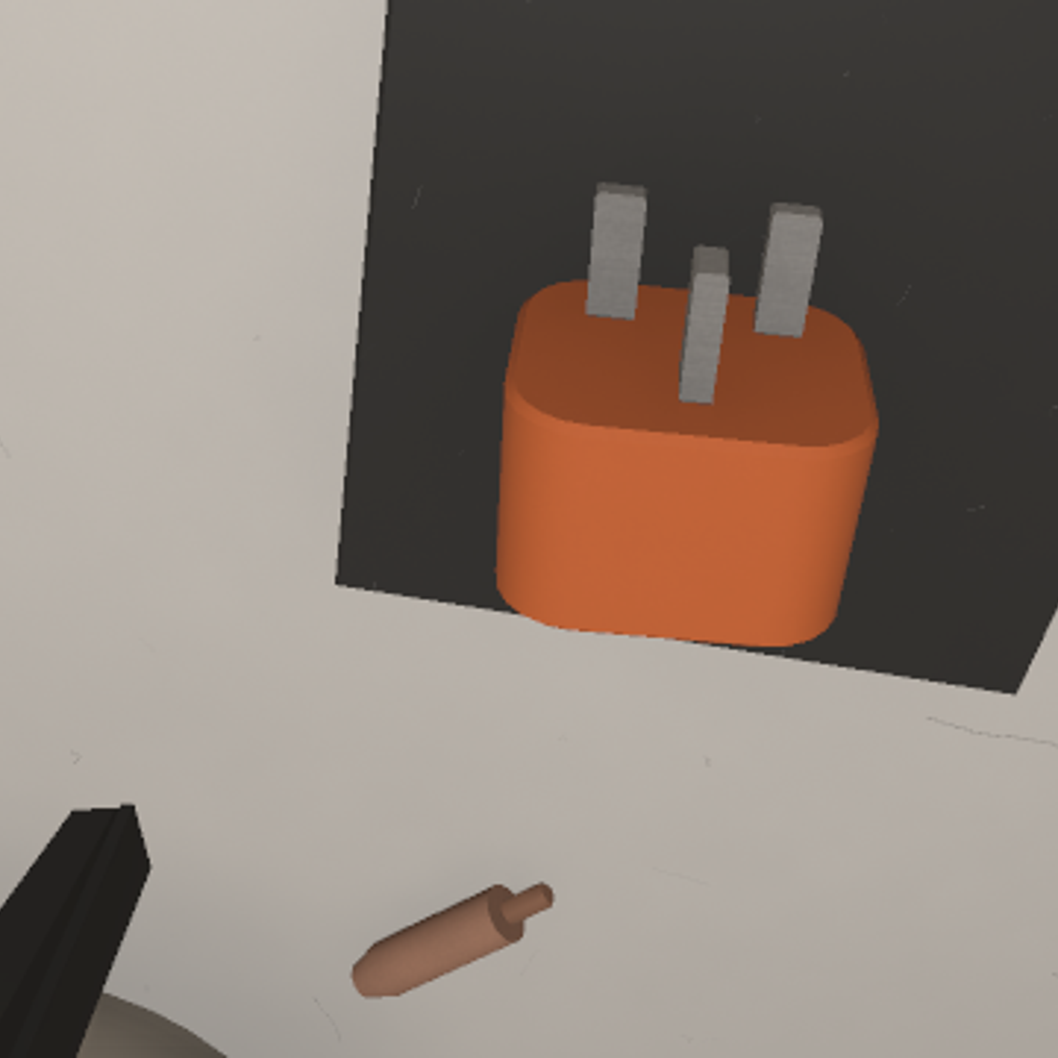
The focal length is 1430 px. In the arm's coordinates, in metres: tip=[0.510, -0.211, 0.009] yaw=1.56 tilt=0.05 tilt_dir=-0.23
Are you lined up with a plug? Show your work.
Plug: at (689, 454)
Spot straight below the gripper: (643, 480)
Offset right in the picture ≈ 0.006 m
Offset up in the picture ≈ 0.004 m
Picture right, in the arm's axes = (cos(yaw), sin(yaw)) = (cos(1.56), sin(1.56)) = (0.011, 1.000)
Picture up, in the arm's axes = (-sin(yaw), cos(yaw)) = (-1.000, 0.011)
Move = offset right × picture right + offset up × picture up = 0.006 × (0.011, 1.000) + 0.004 × (-1.000, 0.011) = (-0.004, 0.006) m
New position = tip + move = (0.510, -0.211) + (-0.004, 0.006) = (0.506, -0.205) m
Distance to move = √((-0.004)² + 0.006²) = 0.007 m
Lined up (within 0.02 m)? 0.007 < 0.02, so yes
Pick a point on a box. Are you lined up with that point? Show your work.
Box: at (947, 251)
Spot straight below the gripper: (643, 480)
Offset right in the picture ≈ 0.041 m
Offset up in the picture ≈ 0.011 m
Picture right, in the arm's axes = (cos(yaw), sin(yaw)) = (cos(1.56), sin(1.56)) = (0.011, 1.000)
Picture up, in the arm's axes = (-sin(yaw), cos(yaw)) = (-1.000, 0.011)
Move = offset right × picture right + offset up × picture up = 0.041 × (0.011, 1.000) + 0.011 × (-1.000, 0.011) = (-0.011, 0.041) m
New position = tip + move = (0.510, -0.211) + (-0.011, 0.041) = (0.499, -0.170) m
Distance to move = √((-0.011)² + 0.041²) = 0.042 m
Lined up (within 0.02 m)? 0.042 ≥ 0.02, so no
